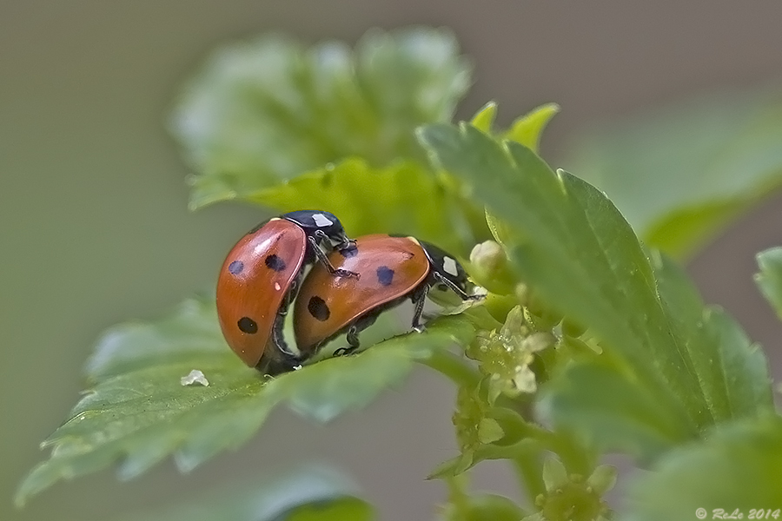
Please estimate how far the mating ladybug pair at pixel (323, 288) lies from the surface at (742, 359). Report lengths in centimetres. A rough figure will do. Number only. 2
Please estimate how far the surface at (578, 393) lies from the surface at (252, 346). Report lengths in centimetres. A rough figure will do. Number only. 2
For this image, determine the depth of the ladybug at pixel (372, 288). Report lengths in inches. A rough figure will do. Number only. 2
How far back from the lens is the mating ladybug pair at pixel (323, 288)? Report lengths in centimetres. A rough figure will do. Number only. 6
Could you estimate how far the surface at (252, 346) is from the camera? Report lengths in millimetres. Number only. 55
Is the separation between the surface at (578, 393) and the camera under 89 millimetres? Yes
